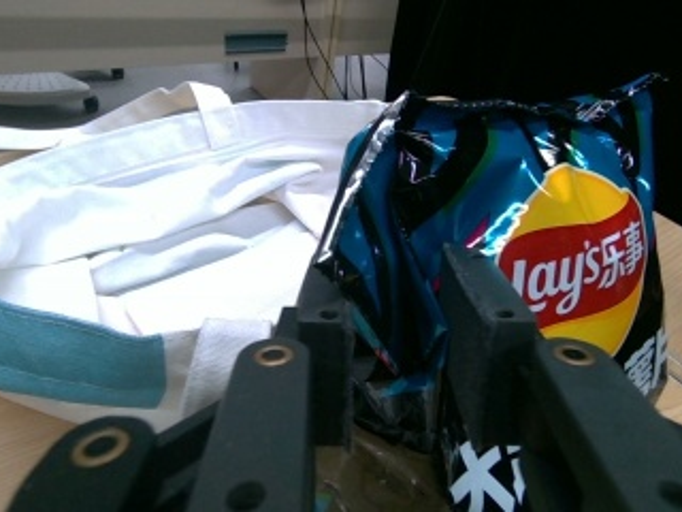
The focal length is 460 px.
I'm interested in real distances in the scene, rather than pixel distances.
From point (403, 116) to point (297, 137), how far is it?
0.244m

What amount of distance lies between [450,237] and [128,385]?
123 mm

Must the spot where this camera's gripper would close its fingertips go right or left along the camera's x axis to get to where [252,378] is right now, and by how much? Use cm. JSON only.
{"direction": "left", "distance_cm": 2.5}

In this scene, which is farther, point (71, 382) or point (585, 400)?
point (71, 382)

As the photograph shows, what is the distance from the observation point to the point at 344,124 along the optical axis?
0.352 meters

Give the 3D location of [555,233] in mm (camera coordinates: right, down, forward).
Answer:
(60, -6, 129)

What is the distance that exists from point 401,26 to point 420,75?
6.26 inches

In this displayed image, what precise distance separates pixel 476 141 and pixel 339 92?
1791 millimetres

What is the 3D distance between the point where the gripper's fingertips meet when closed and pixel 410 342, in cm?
1.5

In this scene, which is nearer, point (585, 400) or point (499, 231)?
point (585, 400)

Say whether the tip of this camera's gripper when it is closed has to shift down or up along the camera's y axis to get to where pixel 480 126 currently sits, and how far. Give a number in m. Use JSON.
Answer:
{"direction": "up", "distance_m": 0.044}

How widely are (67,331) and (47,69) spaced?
1.360 meters

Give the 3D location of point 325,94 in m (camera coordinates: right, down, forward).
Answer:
(-0.058, -0.591, 1.699)

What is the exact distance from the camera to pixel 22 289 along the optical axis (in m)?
0.266

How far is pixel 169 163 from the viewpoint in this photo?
0.337 m

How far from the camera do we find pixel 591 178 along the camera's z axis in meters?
0.136

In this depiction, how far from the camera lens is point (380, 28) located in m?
1.647

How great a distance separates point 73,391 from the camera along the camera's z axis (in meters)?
0.164

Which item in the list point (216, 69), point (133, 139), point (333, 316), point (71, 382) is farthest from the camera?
point (216, 69)

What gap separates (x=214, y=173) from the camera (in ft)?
1.126

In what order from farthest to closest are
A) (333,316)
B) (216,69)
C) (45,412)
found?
(216,69), (45,412), (333,316)

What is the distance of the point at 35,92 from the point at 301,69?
2.934 ft

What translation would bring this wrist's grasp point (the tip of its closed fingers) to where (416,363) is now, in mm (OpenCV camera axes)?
(7, 19, 2)

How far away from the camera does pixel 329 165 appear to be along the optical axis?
1.195 feet

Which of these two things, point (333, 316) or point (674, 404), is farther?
point (674, 404)

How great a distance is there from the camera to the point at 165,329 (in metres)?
0.281

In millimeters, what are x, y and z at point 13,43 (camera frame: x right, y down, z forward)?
(-804, -522, 1145)
